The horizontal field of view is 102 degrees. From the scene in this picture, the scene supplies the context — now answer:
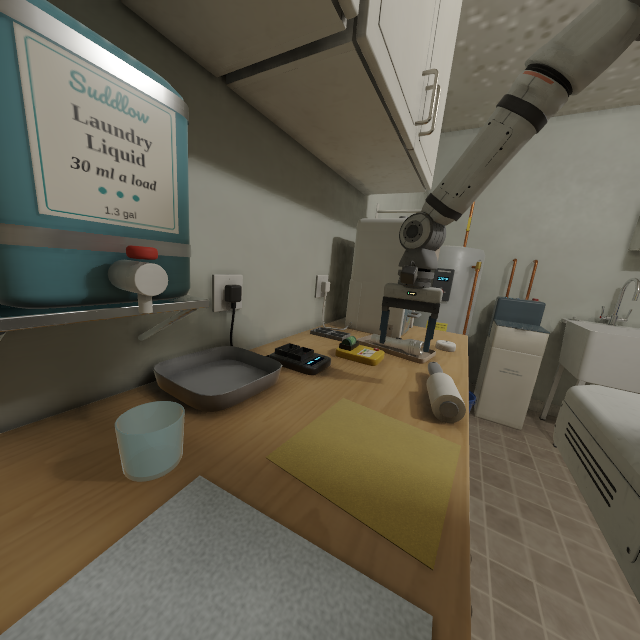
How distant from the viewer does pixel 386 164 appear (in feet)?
2.71

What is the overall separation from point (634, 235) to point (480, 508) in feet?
7.29

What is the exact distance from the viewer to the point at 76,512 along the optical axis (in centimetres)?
24.1

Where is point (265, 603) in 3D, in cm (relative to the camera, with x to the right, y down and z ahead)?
(-3.9, 20.4, 18.6)

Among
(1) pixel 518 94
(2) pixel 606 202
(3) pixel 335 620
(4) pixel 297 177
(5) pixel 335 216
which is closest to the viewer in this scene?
(3) pixel 335 620

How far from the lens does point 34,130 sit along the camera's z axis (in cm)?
20.3

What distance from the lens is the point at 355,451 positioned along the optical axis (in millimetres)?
351

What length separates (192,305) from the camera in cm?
34.5

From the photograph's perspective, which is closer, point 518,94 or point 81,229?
point 81,229

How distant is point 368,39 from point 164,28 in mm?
308

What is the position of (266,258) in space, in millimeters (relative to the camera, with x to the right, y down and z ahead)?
(-145, -167, 702)

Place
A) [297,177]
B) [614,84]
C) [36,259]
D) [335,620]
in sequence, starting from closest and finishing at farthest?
[335,620], [36,259], [297,177], [614,84]

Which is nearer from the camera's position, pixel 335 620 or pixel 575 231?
pixel 335 620

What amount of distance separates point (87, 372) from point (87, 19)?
0.47 m

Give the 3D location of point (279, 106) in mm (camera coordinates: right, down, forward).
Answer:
(-88, -465, 564)

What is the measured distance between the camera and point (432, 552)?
9.15 inches

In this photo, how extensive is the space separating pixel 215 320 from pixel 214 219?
0.22 m

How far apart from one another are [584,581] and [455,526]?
1.44m

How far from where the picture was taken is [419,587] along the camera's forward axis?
0.21m

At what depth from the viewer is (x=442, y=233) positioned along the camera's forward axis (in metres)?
0.49

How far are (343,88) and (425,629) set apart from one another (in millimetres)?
721

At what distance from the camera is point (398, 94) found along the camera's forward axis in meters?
0.54

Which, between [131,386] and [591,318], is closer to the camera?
[131,386]
